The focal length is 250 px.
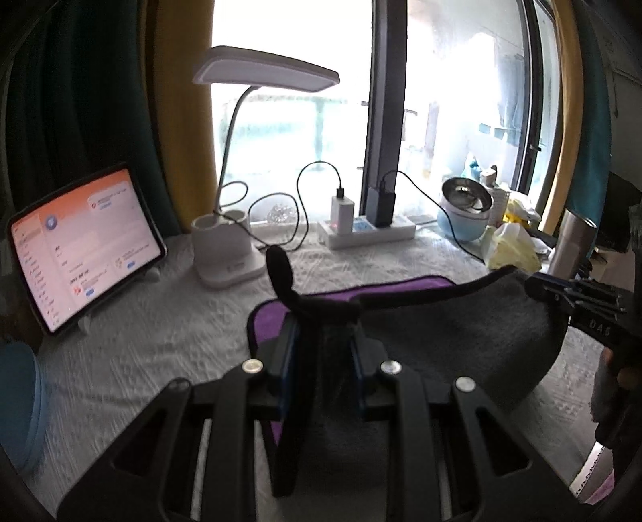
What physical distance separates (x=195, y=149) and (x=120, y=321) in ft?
0.92

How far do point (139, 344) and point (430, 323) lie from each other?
291mm

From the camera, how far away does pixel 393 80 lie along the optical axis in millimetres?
452

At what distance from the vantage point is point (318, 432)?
0.09 metres

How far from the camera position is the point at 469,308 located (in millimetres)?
148

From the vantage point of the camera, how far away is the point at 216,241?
1.084 feet

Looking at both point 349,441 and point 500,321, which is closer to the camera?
point 349,441

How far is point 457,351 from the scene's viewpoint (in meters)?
0.12

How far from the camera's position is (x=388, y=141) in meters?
0.54

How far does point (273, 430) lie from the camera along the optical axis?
16.2 cm

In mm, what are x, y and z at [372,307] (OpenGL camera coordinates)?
(32, -28, -142)

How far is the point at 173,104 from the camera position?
0.891 ft

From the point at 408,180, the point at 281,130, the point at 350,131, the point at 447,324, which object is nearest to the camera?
the point at 447,324

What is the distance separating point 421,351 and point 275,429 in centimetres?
13.3

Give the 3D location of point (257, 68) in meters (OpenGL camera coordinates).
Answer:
(-0.051, 0.157, -0.152)

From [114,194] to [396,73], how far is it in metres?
0.63

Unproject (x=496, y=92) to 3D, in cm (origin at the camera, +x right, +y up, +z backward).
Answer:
(69.4, 65.5, -59.7)

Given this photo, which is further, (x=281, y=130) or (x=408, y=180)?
(x=408, y=180)

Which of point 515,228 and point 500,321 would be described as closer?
point 500,321

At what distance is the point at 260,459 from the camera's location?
0.462ft

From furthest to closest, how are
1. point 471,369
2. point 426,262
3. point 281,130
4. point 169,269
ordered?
point 281,130 > point 426,262 > point 169,269 > point 471,369

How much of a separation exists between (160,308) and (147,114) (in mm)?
297

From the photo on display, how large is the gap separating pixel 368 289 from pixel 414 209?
410mm
